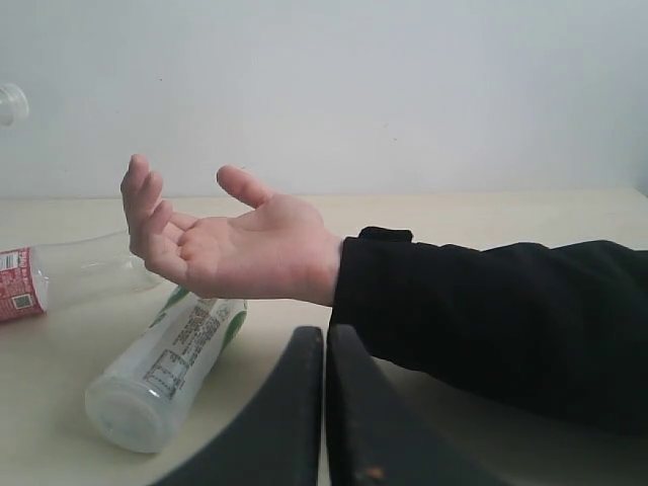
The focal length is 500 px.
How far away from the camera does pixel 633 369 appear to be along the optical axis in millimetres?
248

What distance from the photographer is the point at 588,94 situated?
0.62 meters

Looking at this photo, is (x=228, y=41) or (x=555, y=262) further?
(x=228, y=41)

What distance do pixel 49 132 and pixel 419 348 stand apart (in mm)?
591

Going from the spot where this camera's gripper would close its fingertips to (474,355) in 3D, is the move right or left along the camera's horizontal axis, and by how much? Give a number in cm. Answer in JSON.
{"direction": "right", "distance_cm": 7.9}

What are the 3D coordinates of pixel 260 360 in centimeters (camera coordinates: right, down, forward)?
(-5.1, 11.3, 41.2)

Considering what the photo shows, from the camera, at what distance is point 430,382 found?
0.39 meters

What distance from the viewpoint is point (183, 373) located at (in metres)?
0.33

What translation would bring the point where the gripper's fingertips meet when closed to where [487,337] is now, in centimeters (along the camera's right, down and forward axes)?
(8.5, 2.7, 14.4)

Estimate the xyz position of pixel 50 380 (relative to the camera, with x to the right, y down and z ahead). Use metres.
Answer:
(-0.216, 0.124, 0.399)

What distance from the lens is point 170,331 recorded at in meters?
0.34

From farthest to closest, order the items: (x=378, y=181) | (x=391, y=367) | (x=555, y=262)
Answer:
(x=378, y=181), (x=391, y=367), (x=555, y=262)

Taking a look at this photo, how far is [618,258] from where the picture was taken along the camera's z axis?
0.28m

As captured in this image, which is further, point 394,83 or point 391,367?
point 394,83

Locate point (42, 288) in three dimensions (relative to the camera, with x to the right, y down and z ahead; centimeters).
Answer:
(-27.8, 6.4, 49.9)

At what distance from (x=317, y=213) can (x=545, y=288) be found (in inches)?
5.53

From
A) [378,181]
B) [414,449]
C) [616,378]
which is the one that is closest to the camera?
[414,449]

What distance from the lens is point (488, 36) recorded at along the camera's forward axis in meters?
0.59

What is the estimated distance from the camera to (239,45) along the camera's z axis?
59.8 cm

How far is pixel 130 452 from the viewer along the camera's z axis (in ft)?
1.11

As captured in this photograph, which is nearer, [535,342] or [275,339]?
[535,342]

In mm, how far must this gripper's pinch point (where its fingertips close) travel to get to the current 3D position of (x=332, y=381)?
23

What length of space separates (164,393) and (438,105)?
478 mm

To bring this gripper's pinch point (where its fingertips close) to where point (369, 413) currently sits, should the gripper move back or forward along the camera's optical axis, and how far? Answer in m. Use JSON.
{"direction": "back", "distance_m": 0.041}

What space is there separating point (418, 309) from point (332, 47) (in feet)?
1.36

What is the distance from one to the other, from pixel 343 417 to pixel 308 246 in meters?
0.22

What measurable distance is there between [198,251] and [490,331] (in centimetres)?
17.6
